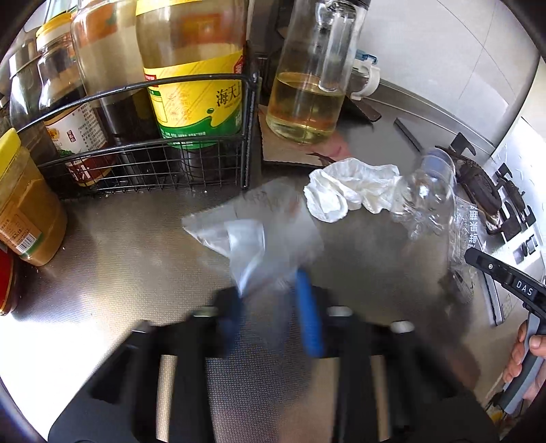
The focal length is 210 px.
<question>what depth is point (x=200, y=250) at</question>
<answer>The distance from the camera to point (x=200, y=250) is 0.138 m.</answer>
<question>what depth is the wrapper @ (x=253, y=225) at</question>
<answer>The distance from the camera to the wrapper @ (x=253, y=225) is 0.150 m.</answer>
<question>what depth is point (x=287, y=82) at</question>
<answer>The distance from the camera to point (x=287, y=82) is 0.164 m.</answer>
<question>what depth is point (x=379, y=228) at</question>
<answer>The distance from the camera to point (x=379, y=228) is 0.171 m.</answer>
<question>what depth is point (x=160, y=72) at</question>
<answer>The distance from the camera to point (x=160, y=72) is 0.083 m.</answer>
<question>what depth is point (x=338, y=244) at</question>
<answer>The distance from the camera to point (x=338, y=244) is 0.156 m.</answer>
